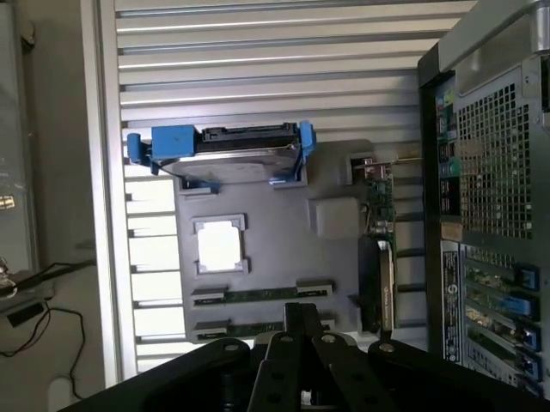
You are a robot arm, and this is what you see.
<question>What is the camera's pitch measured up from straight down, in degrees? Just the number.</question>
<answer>0</answer>
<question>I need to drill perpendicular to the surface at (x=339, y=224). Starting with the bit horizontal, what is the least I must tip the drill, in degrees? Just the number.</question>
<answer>85</answer>
